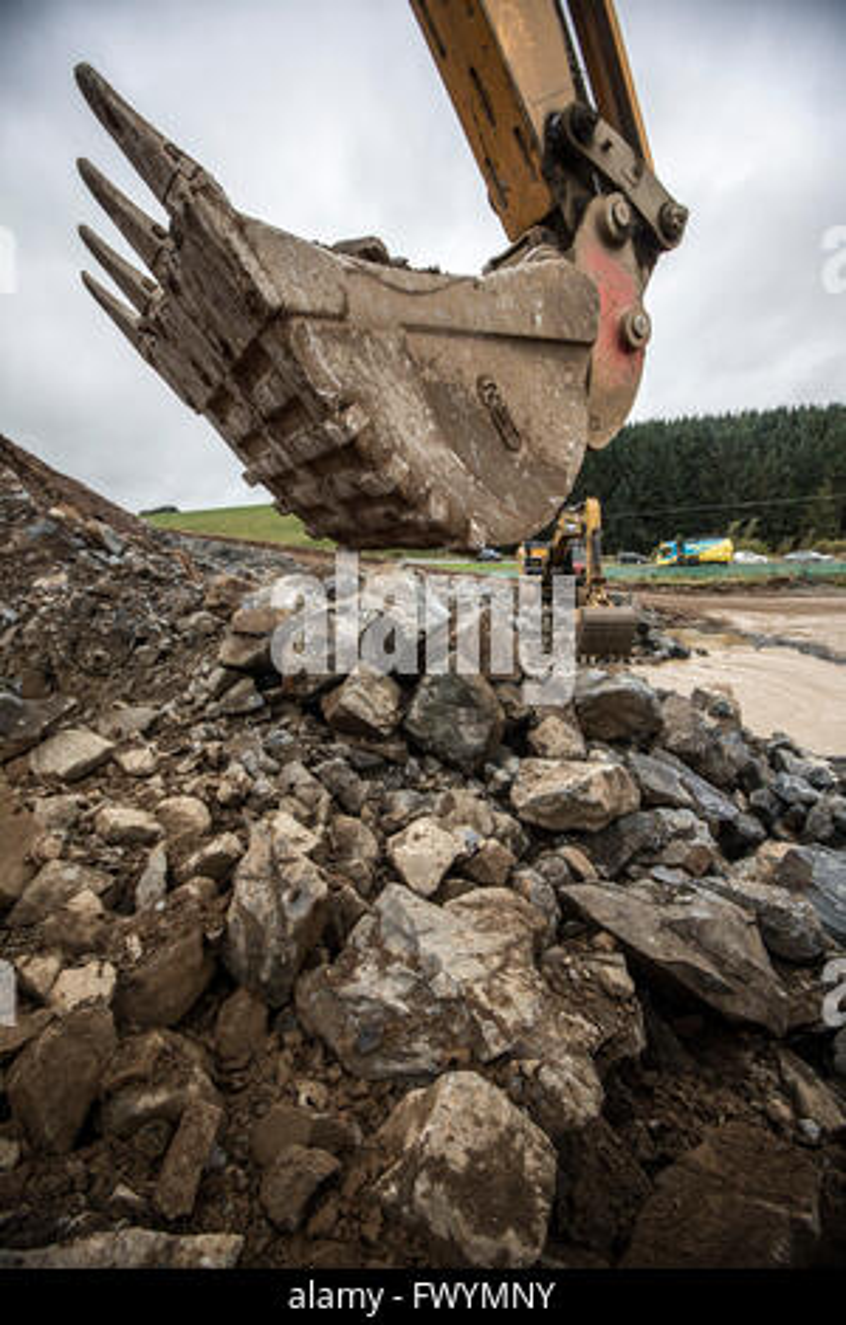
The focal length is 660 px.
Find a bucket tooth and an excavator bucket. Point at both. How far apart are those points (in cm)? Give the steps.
Bucket tooth: at (133, 133), depth: about 166.1 cm
Excavator bucket: at (353, 359), depth: about 177.3 cm
Difference in the image plane: about 75.1 cm
Depth difference = 177.3 - 166.1 = 11.2 cm
Straight-line distance = sqrt(difference in the image plane^2 + depth difference^2) = sqrt(75.1^2 + 11.2^2) = 75.9 cm
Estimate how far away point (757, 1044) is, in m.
2.23
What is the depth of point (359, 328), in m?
1.79
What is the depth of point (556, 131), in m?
2.56
